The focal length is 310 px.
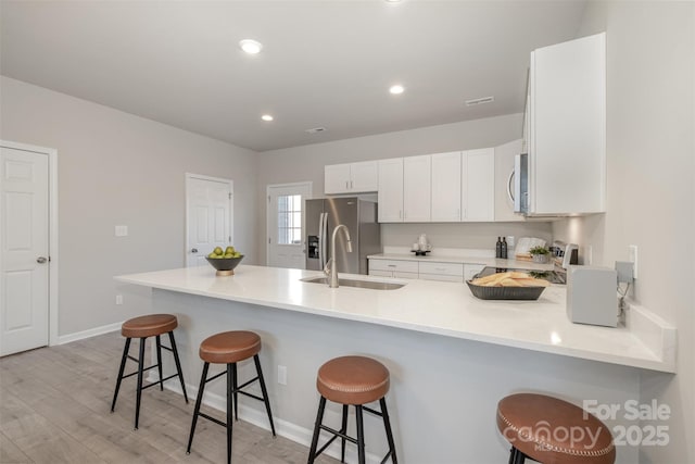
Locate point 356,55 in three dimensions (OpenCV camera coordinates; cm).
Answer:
(8, -146, 256)

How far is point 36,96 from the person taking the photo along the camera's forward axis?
3176mm

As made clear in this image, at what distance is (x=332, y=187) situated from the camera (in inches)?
182

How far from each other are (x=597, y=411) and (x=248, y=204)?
544 centimetres

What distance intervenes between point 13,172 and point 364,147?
4.06 meters

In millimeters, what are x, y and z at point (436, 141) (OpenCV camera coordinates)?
(1235, -1258, 4309)

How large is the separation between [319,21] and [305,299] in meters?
1.89

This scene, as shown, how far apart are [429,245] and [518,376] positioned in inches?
121

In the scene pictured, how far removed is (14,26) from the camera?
2250mm

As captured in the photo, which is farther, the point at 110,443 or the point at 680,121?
the point at 110,443

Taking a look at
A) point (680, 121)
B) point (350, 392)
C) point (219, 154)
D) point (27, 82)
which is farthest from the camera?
point (219, 154)

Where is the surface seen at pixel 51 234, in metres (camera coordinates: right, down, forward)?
(-3.15, 0.02, 3.29)

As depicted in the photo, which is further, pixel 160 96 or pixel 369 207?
pixel 369 207

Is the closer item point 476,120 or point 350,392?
point 350,392

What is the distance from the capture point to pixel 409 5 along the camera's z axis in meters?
2.00

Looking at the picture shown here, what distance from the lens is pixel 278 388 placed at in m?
1.93

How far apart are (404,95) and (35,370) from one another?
4.37 m

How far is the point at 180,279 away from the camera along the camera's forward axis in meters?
2.18

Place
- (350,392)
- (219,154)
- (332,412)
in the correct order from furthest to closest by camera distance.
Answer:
(219,154) > (332,412) > (350,392)

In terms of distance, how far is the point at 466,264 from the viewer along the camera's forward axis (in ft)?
11.3

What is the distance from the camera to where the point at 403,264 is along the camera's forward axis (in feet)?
12.6

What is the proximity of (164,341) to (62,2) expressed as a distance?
8.23 ft

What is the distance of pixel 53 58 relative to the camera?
8.70 feet
